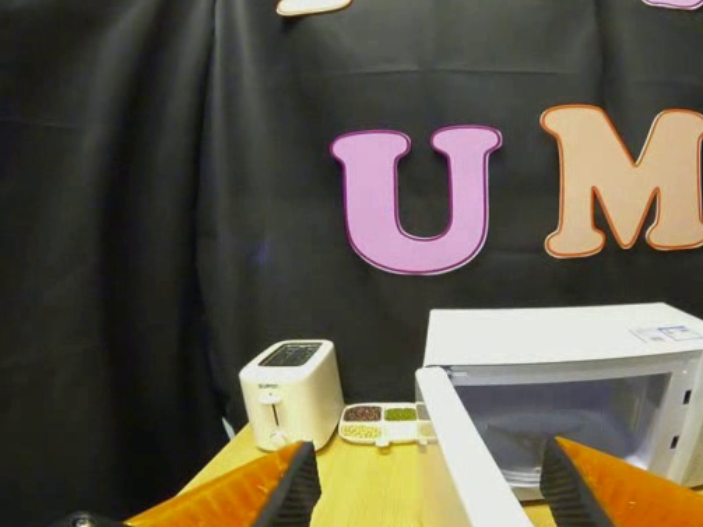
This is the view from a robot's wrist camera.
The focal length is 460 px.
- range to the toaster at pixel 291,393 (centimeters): 62.4
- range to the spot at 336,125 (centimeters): 80.6
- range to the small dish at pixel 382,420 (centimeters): 74.4
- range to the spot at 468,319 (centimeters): 61.6
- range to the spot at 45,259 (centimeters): 57.2
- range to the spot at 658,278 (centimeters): 68.8
